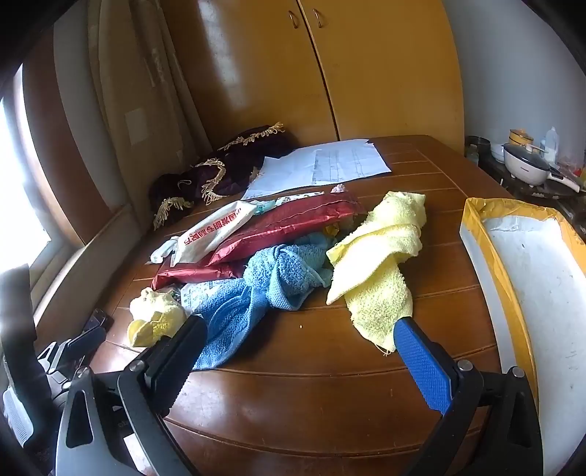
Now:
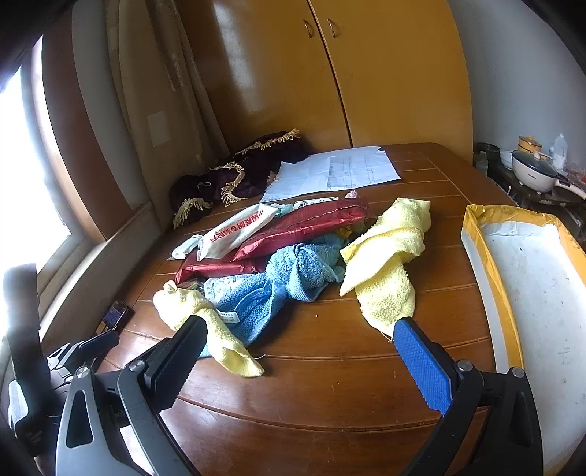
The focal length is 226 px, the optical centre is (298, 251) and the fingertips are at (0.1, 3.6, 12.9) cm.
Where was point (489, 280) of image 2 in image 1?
[495, 281]
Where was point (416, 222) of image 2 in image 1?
[412, 218]
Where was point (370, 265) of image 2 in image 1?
[360, 267]
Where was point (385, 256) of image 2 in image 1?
[378, 257]
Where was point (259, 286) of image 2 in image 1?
[237, 294]
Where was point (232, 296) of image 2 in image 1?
[208, 304]
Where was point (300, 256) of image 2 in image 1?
[280, 259]
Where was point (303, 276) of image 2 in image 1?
[284, 283]
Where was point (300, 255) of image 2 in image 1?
[281, 258]
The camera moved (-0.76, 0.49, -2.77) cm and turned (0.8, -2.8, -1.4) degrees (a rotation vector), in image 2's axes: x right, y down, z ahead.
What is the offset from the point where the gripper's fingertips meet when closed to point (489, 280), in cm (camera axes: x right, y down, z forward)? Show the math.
In image 1: (495, 281)
Lens distortion: too large to triangulate
Depth ≈ 14.6 cm
Right of the camera ≈ 17.1 cm
Down from the camera ≈ 2.6 cm
Offset = (right, down, depth) - fingertips = (17.1, 2.6, 14.6) - (0.1, 3.6, 12.9) = (17.0, -1.0, 1.7) cm
Is that point where the fingertips would close? no
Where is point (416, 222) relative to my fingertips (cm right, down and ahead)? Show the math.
In image 1: (412, 218)
Lens distortion: too large to triangulate
Depth ≈ 21.2 cm
Right of the camera ≈ 12.4 cm
Down from the camera ≈ -3.1 cm
Offset = (right, down, depth) - fingertips = (12.4, -3.1, 21.2) - (0.1, 3.6, 12.9) = (12.3, -6.7, 8.3) cm
Is that point where the fingertips would close? no
